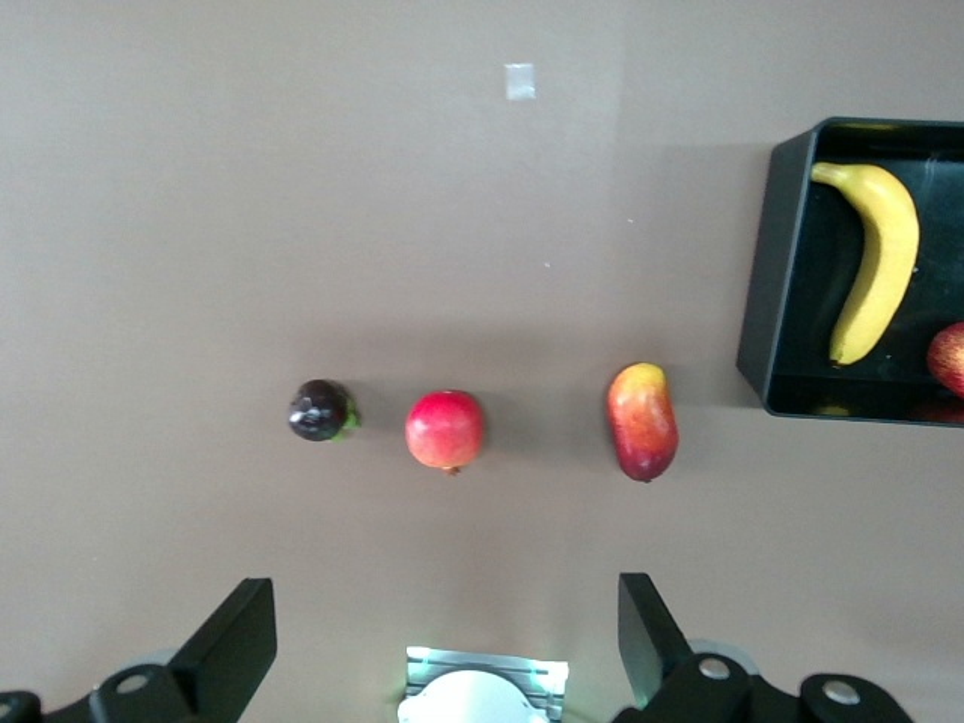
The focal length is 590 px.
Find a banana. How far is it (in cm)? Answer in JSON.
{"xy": [877, 255], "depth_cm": 52.8}
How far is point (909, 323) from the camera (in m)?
0.57
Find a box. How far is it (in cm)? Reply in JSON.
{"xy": [773, 286], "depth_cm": 50.0}
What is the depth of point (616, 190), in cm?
54.9
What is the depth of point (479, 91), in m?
0.53
